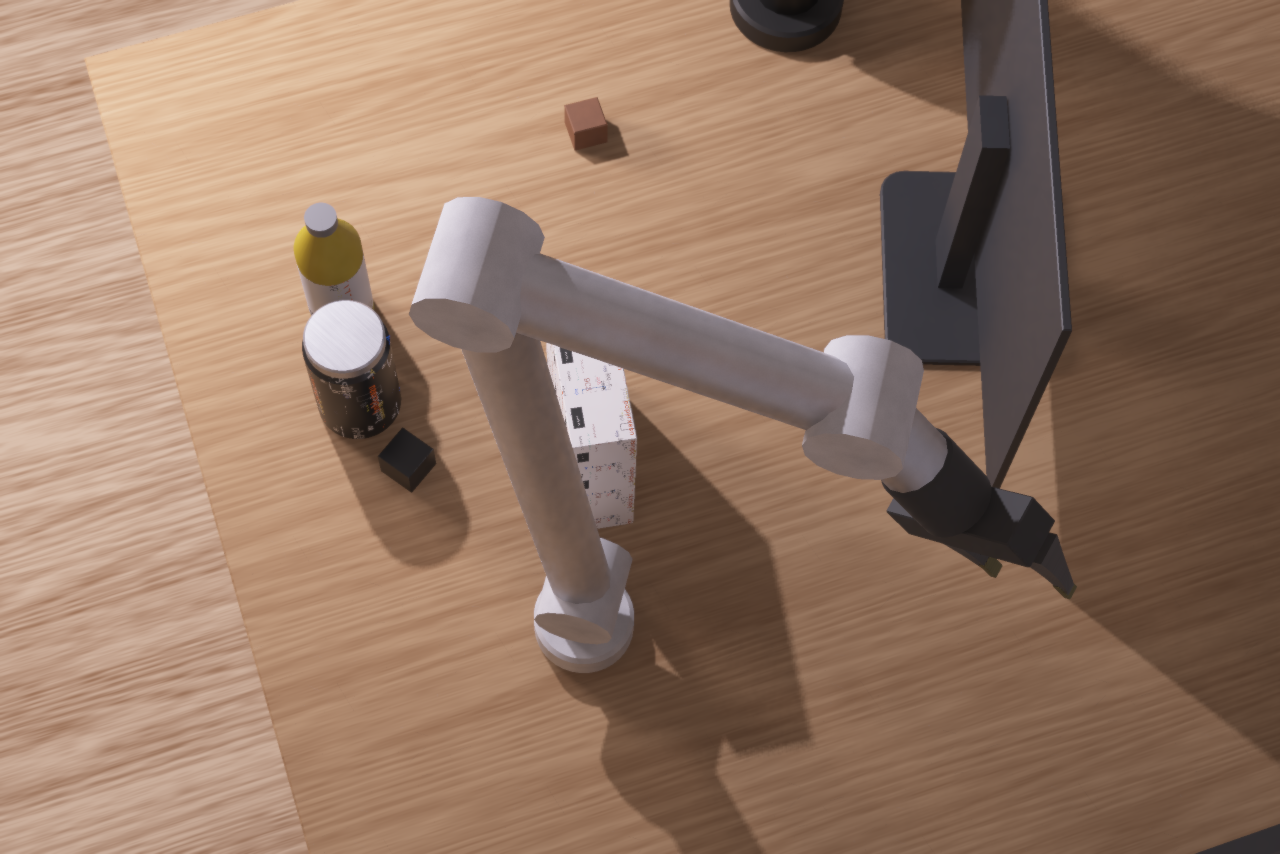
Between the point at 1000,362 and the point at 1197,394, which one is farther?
the point at 1197,394

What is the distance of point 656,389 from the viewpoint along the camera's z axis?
211.4 cm

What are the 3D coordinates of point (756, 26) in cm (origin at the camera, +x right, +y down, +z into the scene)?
(12.3, -42.3, 225.3)

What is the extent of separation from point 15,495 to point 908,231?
1497 millimetres

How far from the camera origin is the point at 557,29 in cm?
228.5

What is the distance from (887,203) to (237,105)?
0.69 meters

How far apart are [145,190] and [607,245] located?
1.574 ft

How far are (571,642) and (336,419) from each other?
0.32 m

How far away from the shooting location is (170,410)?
10.242 feet

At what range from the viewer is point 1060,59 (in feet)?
7.49

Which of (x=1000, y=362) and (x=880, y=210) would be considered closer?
(x=1000, y=362)

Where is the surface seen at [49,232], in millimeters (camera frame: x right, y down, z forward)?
(-897, -295, 3238)

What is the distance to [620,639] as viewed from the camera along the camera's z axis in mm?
1972

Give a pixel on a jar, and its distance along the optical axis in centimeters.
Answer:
[351,369], 195.0 centimeters

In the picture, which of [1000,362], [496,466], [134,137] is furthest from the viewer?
[134,137]

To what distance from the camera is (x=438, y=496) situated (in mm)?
2064

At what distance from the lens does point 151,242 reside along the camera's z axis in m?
2.17

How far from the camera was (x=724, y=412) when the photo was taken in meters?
2.11
